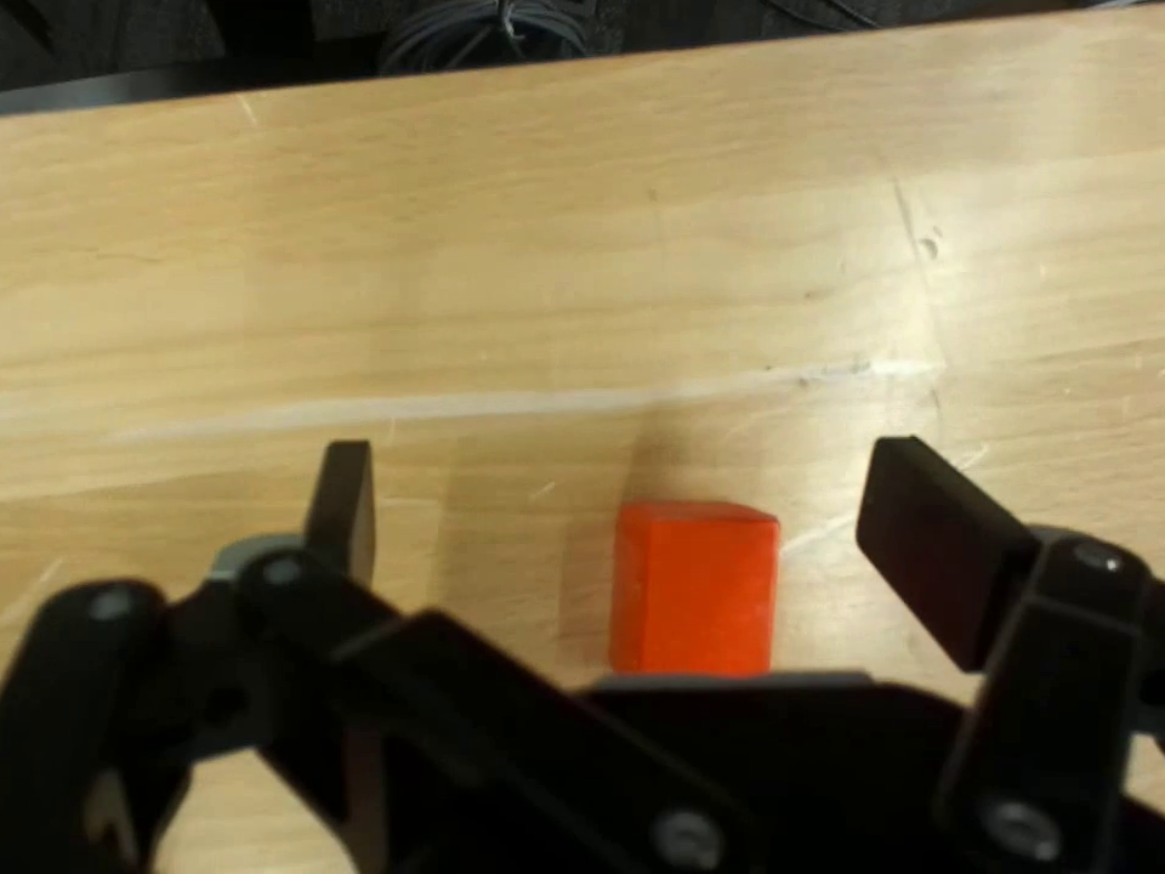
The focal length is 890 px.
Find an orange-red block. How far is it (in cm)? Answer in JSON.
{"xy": [695, 588], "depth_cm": 17.2}
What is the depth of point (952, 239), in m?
0.197
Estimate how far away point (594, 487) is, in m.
0.192
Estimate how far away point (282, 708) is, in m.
0.116
